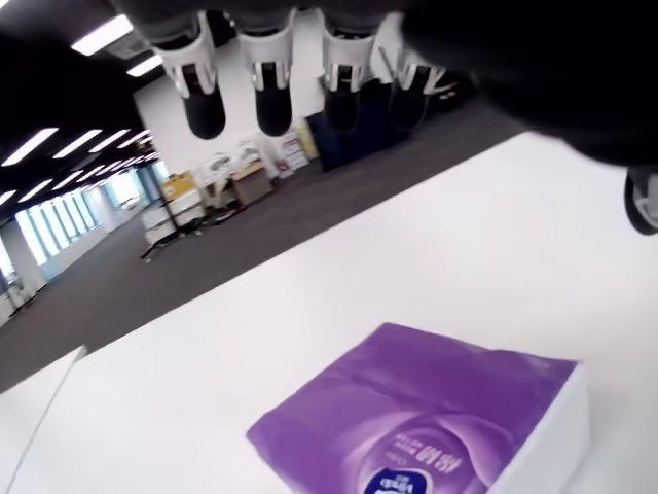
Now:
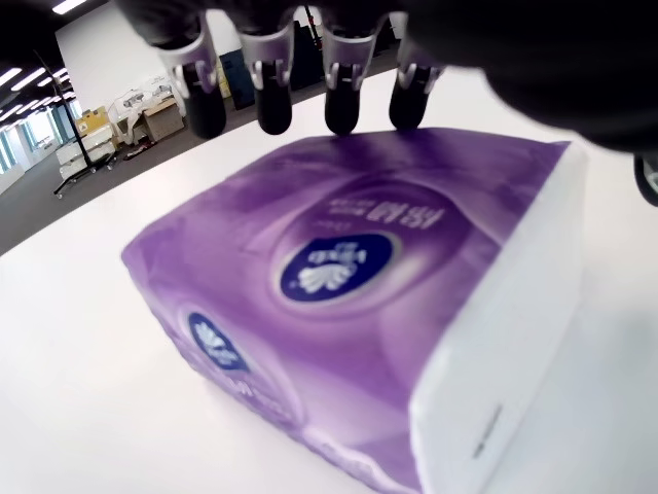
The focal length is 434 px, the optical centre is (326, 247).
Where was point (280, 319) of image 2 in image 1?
out of view
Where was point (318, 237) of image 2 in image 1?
[387, 467]
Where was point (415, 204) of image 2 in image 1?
[446, 451]
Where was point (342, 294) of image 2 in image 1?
out of view
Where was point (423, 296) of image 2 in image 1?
out of view
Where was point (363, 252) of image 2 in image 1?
[411, 485]
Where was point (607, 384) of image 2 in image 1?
out of view
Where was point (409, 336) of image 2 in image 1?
out of view
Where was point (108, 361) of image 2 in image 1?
[226, 477]
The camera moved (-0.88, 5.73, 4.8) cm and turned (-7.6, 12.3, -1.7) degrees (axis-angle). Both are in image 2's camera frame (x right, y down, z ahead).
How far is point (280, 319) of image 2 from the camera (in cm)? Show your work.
Same point in image 1: out of view, so can't triangulate
Estimated depth ≈ 7.5 cm
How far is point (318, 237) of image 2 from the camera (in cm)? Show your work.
Same point in image 1: (387, 467)
Lens distortion: too large to triangulate
Estimated depth ≈ 8.9 cm
